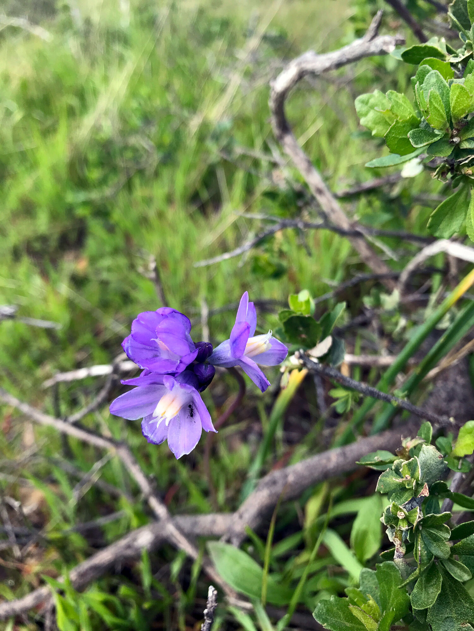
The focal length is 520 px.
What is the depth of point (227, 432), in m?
0.332
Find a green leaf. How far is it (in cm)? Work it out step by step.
Location: (245, 573)
Opposite edges: (207, 545), (287, 603)
Size in the image = sqrt((287 - 207)**2 + (603 - 545)**2) = 99 px
Actual size ~ 4.2 cm
Depth = focal length * actual size / size in the image = 520 * 4.2 / 99 = 22.1 cm
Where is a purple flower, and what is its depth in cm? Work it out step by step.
Location: (165, 409)
Opposite edges: (122, 381), (215, 431)
Size in the image = sqrt((215 - 122)**2 + (431 - 381)**2) = 106 px
Actual size ~ 3.3 cm
Depth = focal length * actual size / size in the image = 520 * 3.3 / 106 = 16.2 cm
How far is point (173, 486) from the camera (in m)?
0.308
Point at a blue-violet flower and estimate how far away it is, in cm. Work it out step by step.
Location: (249, 347)
Opposite edges: (242, 295), (263, 391)
Size in the image = sqrt((263 - 242)**2 + (391 - 295)**2) = 98 px
Actual size ~ 3.1 cm
Depth = focal length * actual size / size in the image = 520 * 3.1 / 98 = 16.4 cm
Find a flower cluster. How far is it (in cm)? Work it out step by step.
Location: (187, 372)
Opposite edges: (116, 415), (255, 325)
Size in the image = sqrt((255 - 116)**2 + (415 - 325)**2) = 166 px
Actual size ~ 5.1 cm
Depth = focal length * actual size / size in the image = 520 * 5.1 / 166 = 16.0 cm
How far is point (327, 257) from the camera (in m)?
0.361
